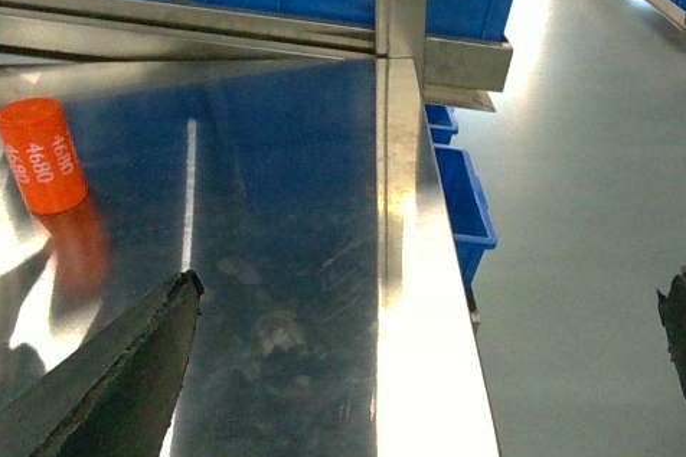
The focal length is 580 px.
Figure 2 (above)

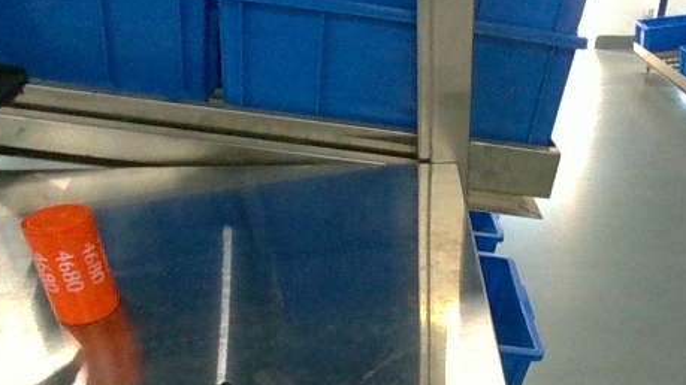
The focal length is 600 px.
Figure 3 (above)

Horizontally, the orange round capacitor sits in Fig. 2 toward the left.
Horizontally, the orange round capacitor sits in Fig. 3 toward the left.
